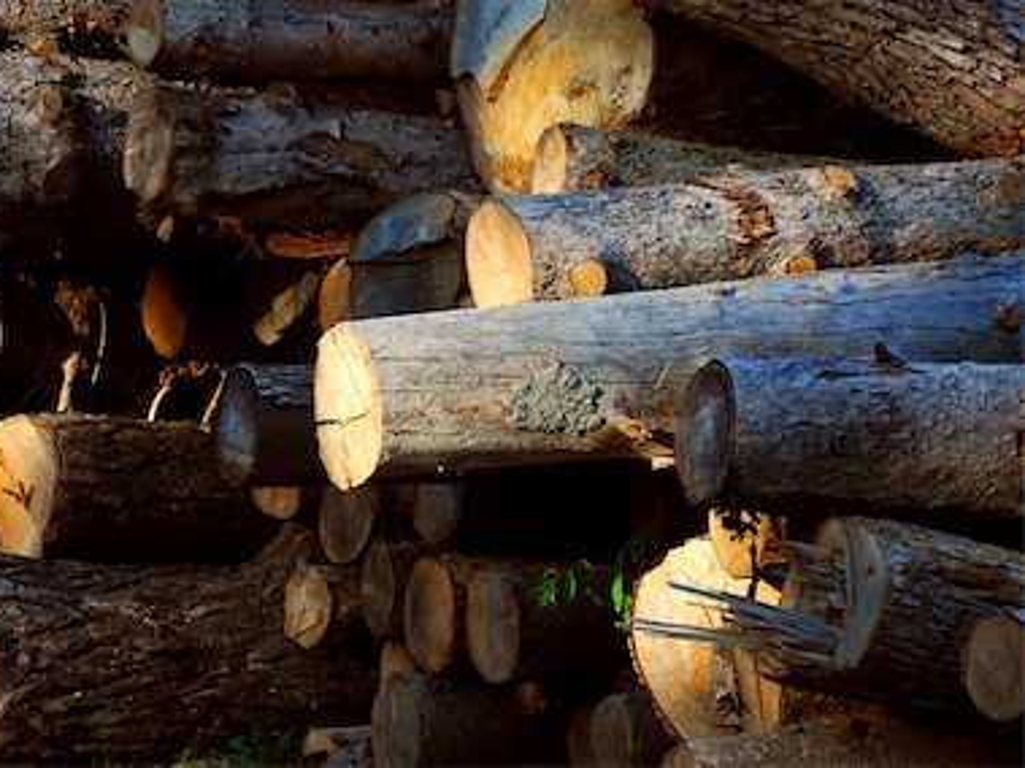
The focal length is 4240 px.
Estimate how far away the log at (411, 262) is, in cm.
1014.1
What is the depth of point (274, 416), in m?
9.830
